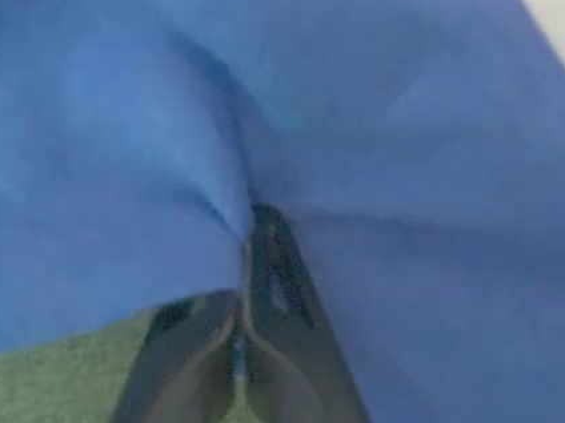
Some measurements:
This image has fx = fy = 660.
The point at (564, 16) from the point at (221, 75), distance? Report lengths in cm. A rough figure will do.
6
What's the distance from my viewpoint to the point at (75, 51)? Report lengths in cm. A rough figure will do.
10
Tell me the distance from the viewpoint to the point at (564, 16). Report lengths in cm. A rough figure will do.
11
